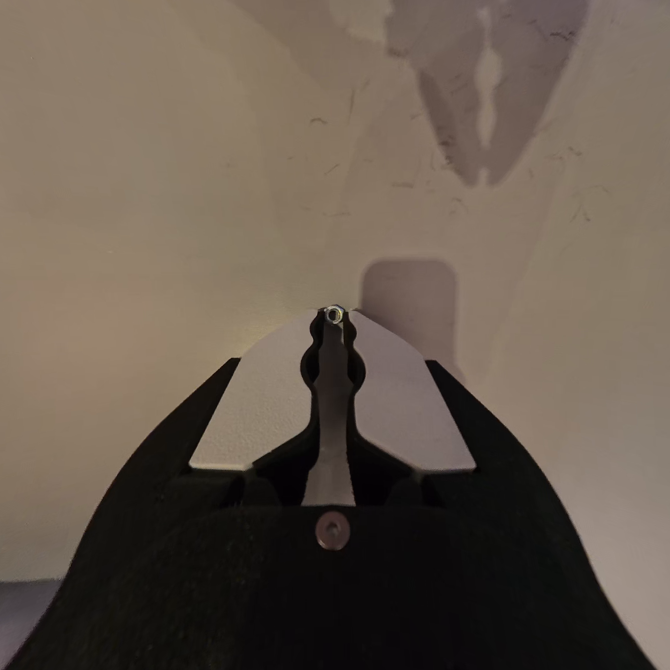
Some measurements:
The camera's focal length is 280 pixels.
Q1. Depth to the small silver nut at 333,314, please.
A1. 14.5 cm

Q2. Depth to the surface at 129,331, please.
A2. 14.8 cm

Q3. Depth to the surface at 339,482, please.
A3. 14.7 cm

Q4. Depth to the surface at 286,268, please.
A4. 14.8 cm

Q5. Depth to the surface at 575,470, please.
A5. 14.6 cm

